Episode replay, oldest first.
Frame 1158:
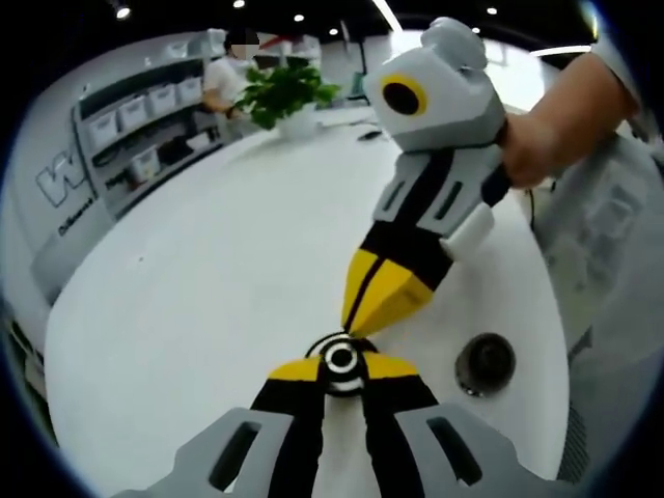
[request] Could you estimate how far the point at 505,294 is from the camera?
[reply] 153 mm
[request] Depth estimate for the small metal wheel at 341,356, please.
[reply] 127 mm
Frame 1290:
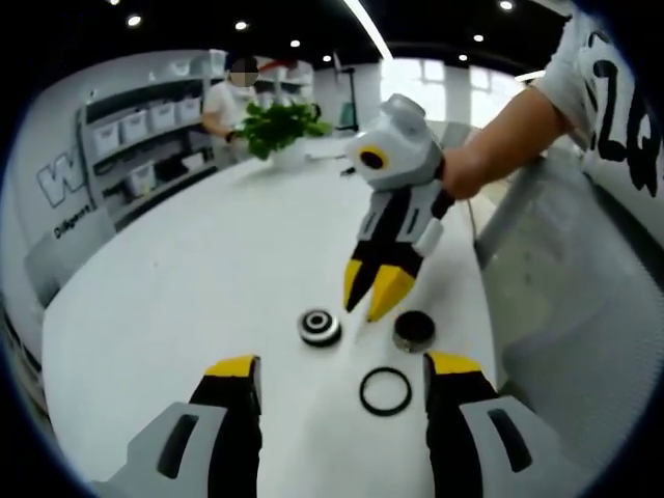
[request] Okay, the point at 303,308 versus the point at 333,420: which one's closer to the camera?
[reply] The point at 333,420
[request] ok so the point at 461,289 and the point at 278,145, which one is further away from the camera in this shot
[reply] The point at 278,145
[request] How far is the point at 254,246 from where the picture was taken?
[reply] 372 mm
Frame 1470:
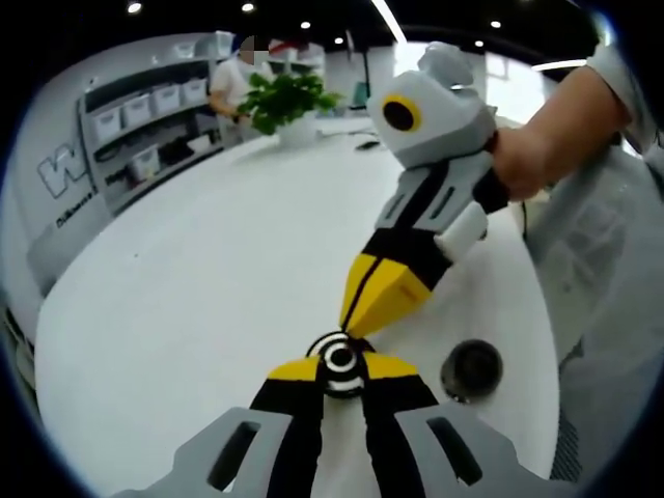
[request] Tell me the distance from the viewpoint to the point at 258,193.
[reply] 393 mm
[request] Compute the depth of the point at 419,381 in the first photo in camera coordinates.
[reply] 73 mm
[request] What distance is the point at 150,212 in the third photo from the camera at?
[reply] 455 mm
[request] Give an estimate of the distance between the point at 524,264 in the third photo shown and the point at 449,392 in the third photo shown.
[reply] 179 mm
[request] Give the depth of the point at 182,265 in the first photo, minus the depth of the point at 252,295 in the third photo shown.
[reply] 54 mm
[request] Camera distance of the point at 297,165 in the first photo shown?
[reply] 457 mm
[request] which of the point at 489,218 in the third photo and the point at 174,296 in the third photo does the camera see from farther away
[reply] The point at 489,218 in the third photo
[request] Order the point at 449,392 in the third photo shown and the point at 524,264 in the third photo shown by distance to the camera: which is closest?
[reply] The point at 449,392 in the third photo shown
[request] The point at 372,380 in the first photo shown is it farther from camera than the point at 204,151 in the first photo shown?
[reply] No
